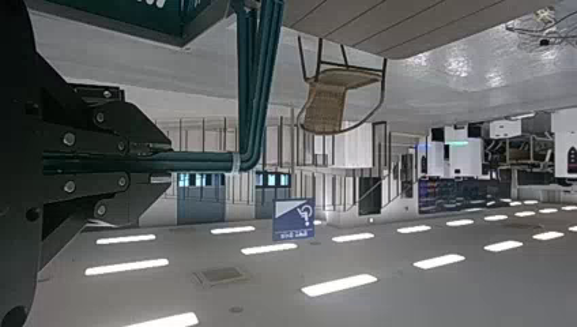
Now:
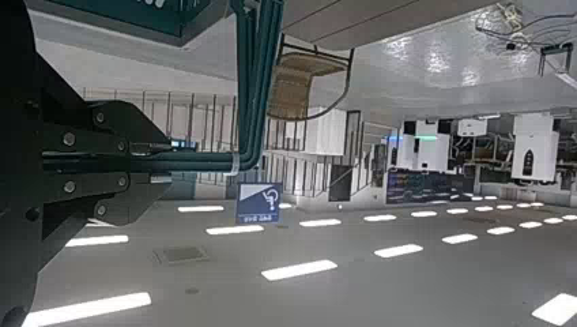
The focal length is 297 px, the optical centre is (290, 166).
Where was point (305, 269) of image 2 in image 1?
[345, 283]
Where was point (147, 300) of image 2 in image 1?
[194, 320]
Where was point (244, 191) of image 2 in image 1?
[279, 208]
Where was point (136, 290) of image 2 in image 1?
[181, 311]
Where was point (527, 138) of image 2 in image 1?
[568, 134]
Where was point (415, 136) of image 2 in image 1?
[445, 143]
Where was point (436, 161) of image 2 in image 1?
[469, 166]
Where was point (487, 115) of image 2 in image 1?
[521, 114]
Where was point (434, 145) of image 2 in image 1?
[466, 150]
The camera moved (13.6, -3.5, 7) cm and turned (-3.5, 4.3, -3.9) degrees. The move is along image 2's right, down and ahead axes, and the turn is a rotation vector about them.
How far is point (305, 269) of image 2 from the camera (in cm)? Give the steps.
Same point in image 1: (345, 283)
Lens distortion: small
Corrected for the turn = (345, 283) rotated by (3.5, -4.3, 3.9) degrees = (314, 264)
Shift in x = 314 − 305 = 9 px, too small to triangulate
Depth by eye ≈ 435.2 cm
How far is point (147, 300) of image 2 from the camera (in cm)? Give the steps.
Same point in image 1: (194, 320)
Lens distortion: small
Corrected for the turn = (194, 320) rotated by (3.5, -4.3, 3.9) degrees = (162, 294)
Shift in x = 162 − 147 = 15 px
Pixels from centre = 162 − 290 = -128 px
Depth = (focal length × move right − pixels from centre × move ahead) ÷ shift = (297 × 13.6 − (-128) × 7) ÷ 15 = (4039.2 − (-896)) ÷ 15 = 4935.2 ÷ 15 = 329.0 cm
